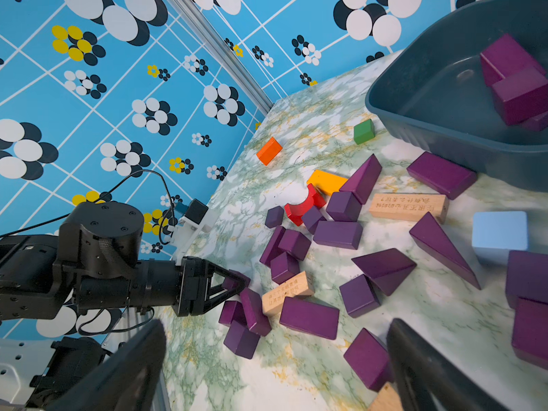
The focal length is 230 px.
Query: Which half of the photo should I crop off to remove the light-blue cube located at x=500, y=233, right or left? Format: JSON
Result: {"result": "right"}
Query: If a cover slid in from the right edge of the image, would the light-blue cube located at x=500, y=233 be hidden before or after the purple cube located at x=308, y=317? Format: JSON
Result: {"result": "before"}
